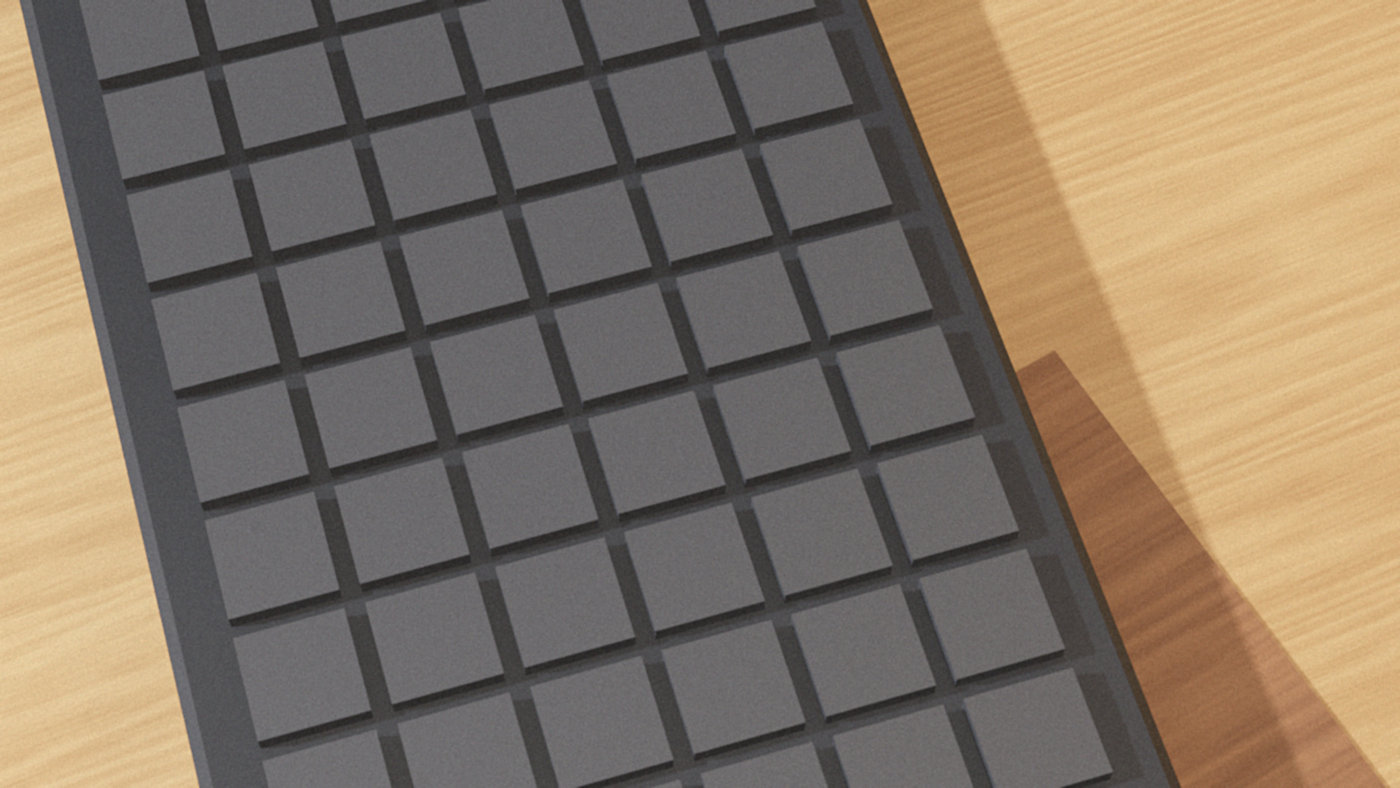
Q: What depth does the camera see the point at [367, 225] at? Answer in a sentence.
A: Seen from the camera, the point at [367, 225] lies at a depth of 42.8 cm.
Q: What depth does the camera see the point at [1259, 562] at? Answer in a sentence.
A: Seen from the camera, the point at [1259, 562] lies at a depth of 42.1 cm.
Q: What depth does the camera see the point at [69, 771] at? Answer in a sentence.
A: Seen from the camera, the point at [69, 771] lies at a depth of 40.7 cm.
Q: What depth does the camera see the point at [1280, 727] at? Answer in a sentence.
A: Seen from the camera, the point at [1280, 727] lies at a depth of 40.9 cm.
Q: What depth does the camera see the point at [1100, 682] at? Answer in a sentence.
A: Seen from the camera, the point at [1100, 682] lies at a depth of 39.7 cm.
Q: What depth does the camera see the point at [434, 235] at? Answer in a sentence.
A: Seen from the camera, the point at [434, 235] lies at a depth of 42.8 cm.
Q: How far off is the point at [498, 744] from whoever took this picture? Answer in a sentence.
A: The point at [498, 744] is at a depth of 39.0 cm.
Q: Between the point at [498, 744] and the point at [1100, 682], what's the distance? Answer in a sentence.
A: The point at [498, 744] and the point at [1100, 682] are 8.4 cm apart.
